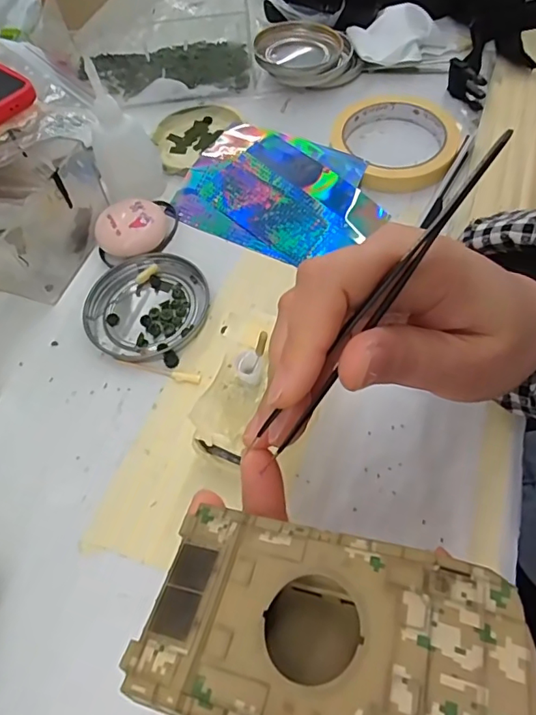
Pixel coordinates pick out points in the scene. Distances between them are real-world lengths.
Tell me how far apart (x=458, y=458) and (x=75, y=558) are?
0.20 meters

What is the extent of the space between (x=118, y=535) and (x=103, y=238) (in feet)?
0.62

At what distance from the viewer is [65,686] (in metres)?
0.25

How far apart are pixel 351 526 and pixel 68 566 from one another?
0.14 metres

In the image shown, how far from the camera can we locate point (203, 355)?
32.0 centimetres

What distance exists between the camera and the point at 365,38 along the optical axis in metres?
0.43

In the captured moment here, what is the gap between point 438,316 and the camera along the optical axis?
6.82 inches

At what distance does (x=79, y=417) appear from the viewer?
31.0 cm

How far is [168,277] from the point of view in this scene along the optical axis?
349mm

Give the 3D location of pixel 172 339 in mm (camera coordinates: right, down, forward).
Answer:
(-60, -13, 326)

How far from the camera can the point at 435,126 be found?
389mm

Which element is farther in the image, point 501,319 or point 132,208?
point 132,208

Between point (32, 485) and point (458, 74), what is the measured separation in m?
0.43

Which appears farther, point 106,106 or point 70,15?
point 70,15

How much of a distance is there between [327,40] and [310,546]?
44.7 centimetres

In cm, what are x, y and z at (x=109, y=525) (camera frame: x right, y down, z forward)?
(-8.1, 8.3, 28.1)

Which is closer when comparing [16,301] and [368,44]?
[16,301]

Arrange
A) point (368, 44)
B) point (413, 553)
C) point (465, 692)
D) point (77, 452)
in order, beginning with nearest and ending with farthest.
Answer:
point (465, 692), point (413, 553), point (77, 452), point (368, 44)

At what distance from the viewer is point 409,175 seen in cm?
35.6

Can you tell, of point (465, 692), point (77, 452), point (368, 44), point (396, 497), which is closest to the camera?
point (465, 692)

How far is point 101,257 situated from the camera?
0.36 meters

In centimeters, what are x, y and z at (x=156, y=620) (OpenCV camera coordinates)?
(-3.0, 7.0, 15.2)

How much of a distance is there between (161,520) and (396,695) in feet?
0.56
